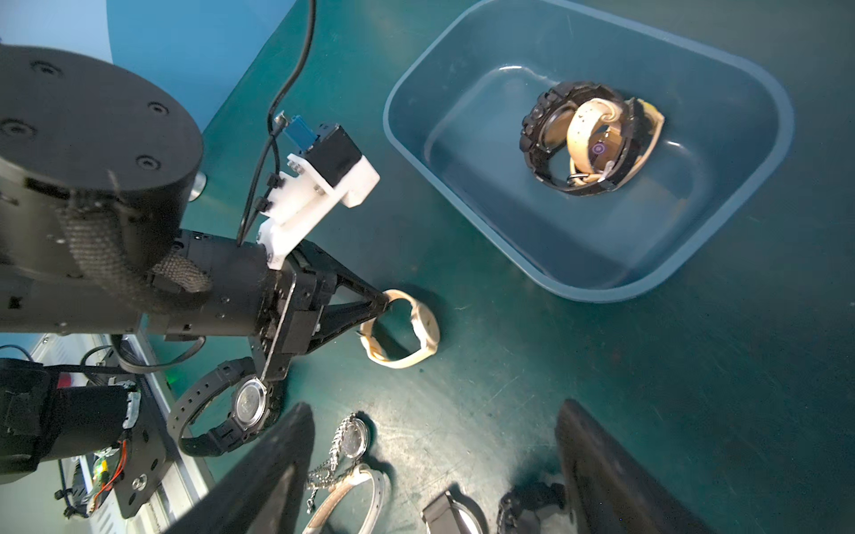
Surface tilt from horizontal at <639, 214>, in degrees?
2 deg
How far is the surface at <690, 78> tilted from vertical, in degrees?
10 deg
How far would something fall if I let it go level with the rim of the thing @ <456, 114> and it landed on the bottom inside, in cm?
6.2 centimetres
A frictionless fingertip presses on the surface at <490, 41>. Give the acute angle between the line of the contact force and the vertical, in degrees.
82 deg
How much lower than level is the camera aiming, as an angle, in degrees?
62 deg
